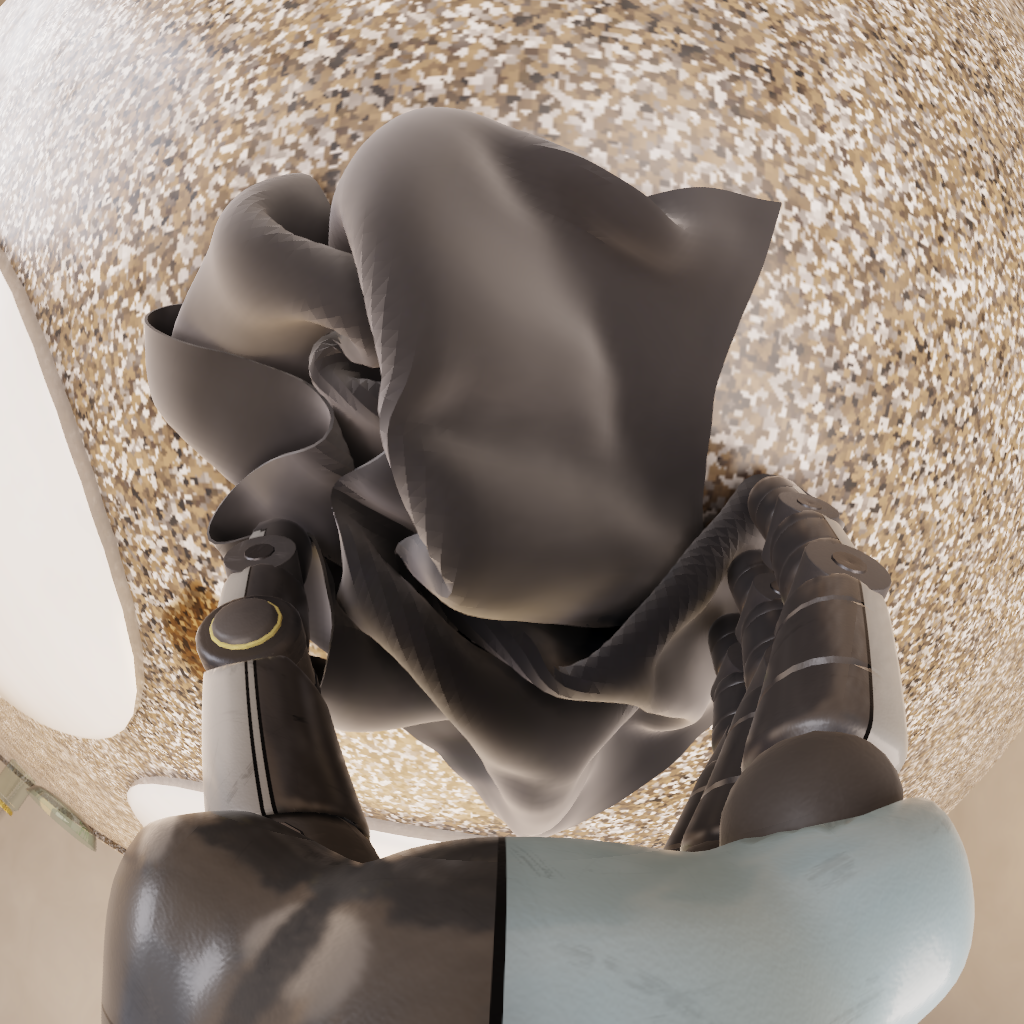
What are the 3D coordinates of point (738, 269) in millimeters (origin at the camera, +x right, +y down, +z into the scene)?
(86, -92, 137)

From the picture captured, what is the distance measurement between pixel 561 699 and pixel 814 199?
0.23m

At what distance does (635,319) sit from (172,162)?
8.93 inches

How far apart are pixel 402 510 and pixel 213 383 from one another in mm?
91

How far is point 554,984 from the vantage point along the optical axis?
0.01 metres

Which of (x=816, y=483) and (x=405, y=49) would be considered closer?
(x=405, y=49)

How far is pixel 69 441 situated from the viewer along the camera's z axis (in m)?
0.16

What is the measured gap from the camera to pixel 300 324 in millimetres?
127

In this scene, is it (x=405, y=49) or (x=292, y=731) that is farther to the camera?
(x=405, y=49)

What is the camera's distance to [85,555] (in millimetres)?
184

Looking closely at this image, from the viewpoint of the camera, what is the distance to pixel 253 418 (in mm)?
148

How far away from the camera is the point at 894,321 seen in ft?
0.46

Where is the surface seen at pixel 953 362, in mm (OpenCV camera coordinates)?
(232, -79, 142)

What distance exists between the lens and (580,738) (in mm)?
145

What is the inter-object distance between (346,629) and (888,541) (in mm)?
267

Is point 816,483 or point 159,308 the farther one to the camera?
point 816,483

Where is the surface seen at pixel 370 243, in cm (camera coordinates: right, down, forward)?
(-3.3, -6.3, 8.7)

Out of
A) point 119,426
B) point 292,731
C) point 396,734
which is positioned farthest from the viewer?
point 396,734

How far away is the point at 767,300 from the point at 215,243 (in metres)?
0.20

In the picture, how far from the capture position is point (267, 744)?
0.06m

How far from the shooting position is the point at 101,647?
21.4cm

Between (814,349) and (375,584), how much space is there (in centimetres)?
19.4

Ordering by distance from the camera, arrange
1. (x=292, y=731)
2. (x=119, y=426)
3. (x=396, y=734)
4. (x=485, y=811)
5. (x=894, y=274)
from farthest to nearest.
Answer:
(x=485, y=811) → (x=396, y=734) → (x=119, y=426) → (x=894, y=274) → (x=292, y=731)
